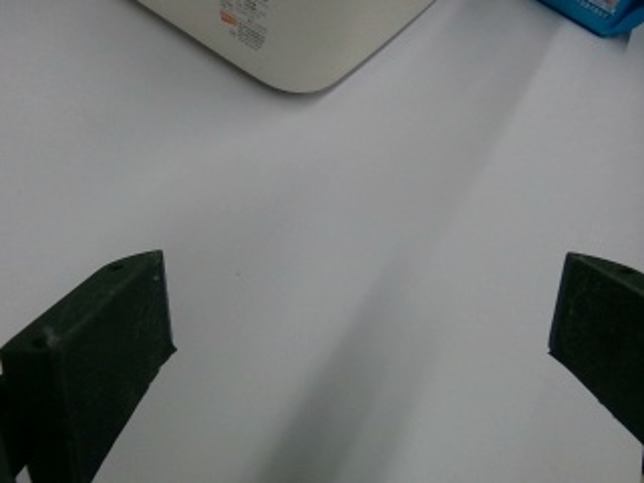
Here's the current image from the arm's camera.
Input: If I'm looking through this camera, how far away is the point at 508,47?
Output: about 31.5 centimeters
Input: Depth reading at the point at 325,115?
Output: about 23.9 centimeters
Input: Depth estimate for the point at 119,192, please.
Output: about 18.9 centimeters
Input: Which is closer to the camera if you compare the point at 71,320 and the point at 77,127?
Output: the point at 71,320
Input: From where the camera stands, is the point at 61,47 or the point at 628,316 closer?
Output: the point at 628,316
